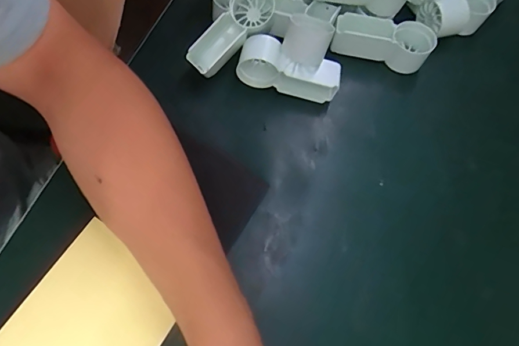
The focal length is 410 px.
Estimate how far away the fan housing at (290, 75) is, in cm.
38.4
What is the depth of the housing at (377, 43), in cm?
40.4
